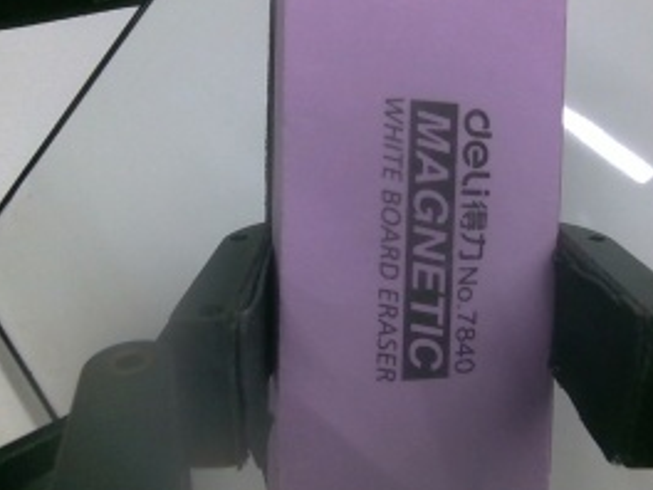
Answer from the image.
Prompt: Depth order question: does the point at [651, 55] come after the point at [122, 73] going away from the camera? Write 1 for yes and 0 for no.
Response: 0

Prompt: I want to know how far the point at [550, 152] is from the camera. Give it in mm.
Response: In camera coordinates, the point at [550, 152] has a depth of 88 mm.

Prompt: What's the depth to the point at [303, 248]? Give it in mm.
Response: From the lens, the point at [303, 248] is about 77 mm away.

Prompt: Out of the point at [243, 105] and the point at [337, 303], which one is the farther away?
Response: Comparing the point at [337, 303] and the point at [243, 105], the more distant object is the point at [243, 105].

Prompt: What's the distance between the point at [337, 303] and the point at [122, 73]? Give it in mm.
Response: The Euclidean distance from the point at [337, 303] to the point at [122, 73] measures 177 mm.

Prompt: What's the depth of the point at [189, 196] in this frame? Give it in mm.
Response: From where the picture was taken, the point at [189, 196] is about 196 mm away.

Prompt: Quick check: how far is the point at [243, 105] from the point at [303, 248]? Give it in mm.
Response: Between the point at [243, 105] and the point at [303, 248], the distance is 126 mm.

